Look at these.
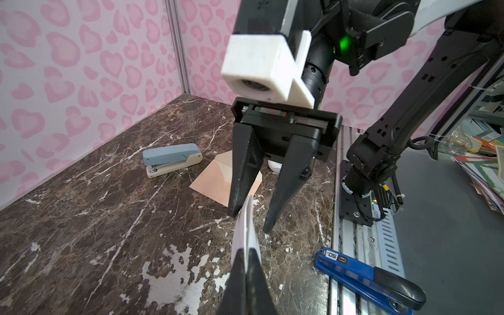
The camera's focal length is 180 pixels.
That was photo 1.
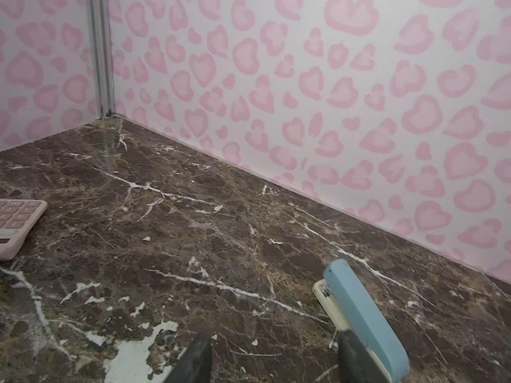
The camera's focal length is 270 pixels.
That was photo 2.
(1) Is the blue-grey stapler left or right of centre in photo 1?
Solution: Left
